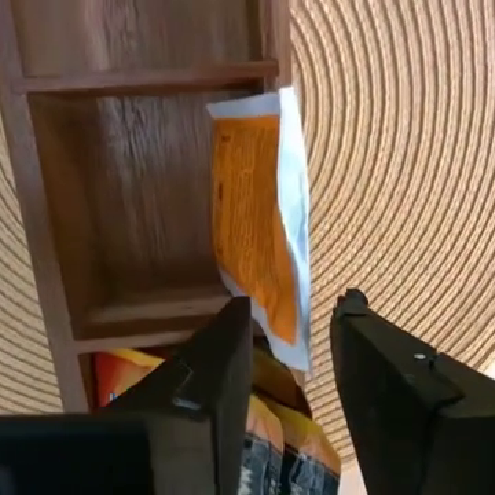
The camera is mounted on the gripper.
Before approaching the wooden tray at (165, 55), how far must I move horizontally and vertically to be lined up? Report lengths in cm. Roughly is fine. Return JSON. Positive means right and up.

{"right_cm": -4, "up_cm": 6}

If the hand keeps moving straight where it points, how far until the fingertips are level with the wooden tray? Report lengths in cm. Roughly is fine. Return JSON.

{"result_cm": 8}

